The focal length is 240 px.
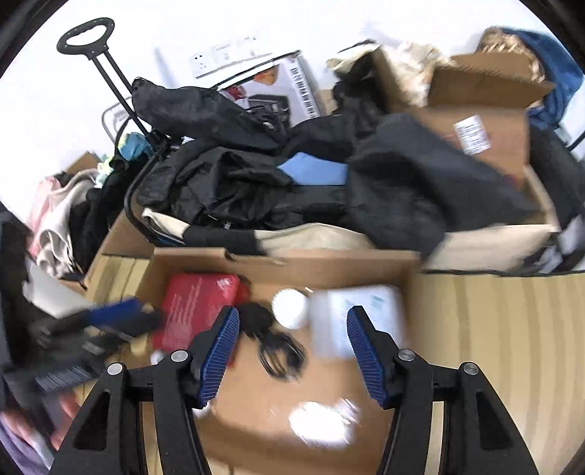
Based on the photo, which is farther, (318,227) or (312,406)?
(318,227)

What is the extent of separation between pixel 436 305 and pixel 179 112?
0.578 meters

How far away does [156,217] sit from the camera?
41.8 cm

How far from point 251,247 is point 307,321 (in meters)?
0.128

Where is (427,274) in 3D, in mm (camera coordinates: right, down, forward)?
(158, 41, 240)

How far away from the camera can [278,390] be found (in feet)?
0.674

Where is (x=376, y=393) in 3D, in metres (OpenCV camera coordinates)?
(0.030, 0.055, 0.066)

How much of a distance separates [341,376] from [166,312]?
0.217 meters

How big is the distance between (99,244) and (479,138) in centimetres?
81.3

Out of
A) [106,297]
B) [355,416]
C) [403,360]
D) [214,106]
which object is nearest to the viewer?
[403,360]

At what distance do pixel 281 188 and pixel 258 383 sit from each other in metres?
0.316

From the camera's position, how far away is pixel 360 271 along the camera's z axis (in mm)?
211

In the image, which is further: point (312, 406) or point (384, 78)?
point (384, 78)

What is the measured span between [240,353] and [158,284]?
0.147 m

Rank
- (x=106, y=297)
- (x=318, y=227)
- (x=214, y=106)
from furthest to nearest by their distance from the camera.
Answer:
(x=214, y=106)
(x=106, y=297)
(x=318, y=227)

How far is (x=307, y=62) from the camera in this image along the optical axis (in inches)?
18.79

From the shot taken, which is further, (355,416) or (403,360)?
(355,416)

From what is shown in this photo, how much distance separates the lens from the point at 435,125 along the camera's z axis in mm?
267

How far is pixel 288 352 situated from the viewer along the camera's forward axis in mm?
216

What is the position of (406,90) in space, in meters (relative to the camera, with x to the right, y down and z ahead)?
(0.165, -0.219, 0.264)

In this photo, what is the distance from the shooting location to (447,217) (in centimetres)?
20.2

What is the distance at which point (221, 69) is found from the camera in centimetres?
53.0

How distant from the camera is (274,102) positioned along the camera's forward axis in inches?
20.49
